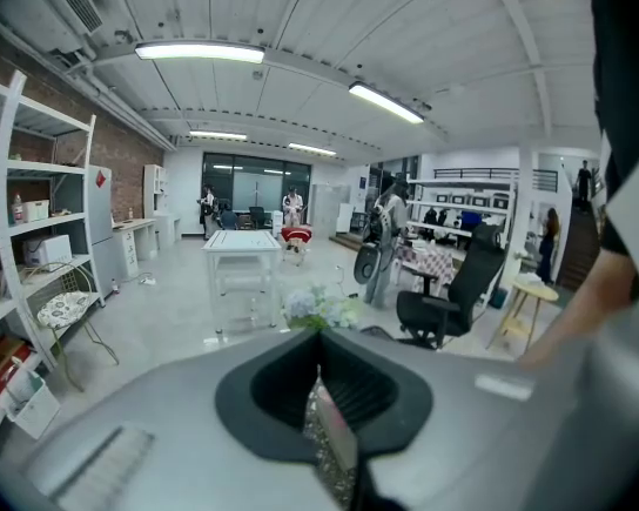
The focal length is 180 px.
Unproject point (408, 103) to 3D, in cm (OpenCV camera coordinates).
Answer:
(137.7, -227.7, 199.1)

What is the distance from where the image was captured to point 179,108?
2.115m

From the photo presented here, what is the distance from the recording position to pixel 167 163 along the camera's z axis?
3.505 meters

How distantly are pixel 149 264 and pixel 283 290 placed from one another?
257.1 cm

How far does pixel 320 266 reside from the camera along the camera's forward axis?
3.375m

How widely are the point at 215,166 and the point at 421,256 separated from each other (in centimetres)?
515.0

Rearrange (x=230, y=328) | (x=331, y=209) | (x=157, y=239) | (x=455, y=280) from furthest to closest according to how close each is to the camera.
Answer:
(x=331, y=209)
(x=157, y=239)
(x=230, y=328)
(x=455, y=280)

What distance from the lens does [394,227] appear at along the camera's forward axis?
5.634 feet

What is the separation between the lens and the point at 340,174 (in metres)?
5.169

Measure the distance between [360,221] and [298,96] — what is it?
4.204 metres

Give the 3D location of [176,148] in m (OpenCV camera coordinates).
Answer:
(-3.745, -2.747, 3.371)

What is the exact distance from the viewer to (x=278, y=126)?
3.084 meters

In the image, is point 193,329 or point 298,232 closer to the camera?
point 193,329

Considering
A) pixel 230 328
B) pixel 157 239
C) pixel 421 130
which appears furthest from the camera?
pixel 157 239

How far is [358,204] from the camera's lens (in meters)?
5.573

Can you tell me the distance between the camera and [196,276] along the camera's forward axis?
242.9cm

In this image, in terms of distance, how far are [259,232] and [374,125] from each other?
9.916 ft

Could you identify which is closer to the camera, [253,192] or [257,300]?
[257,300]

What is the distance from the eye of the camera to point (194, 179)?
394.1cm

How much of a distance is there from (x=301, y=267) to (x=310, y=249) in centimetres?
126.3

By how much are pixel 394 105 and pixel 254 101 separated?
7.386 ft

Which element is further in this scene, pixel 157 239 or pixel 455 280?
pixel 157 239

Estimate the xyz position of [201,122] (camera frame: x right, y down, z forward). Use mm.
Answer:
(-2525, -2803, 2744)
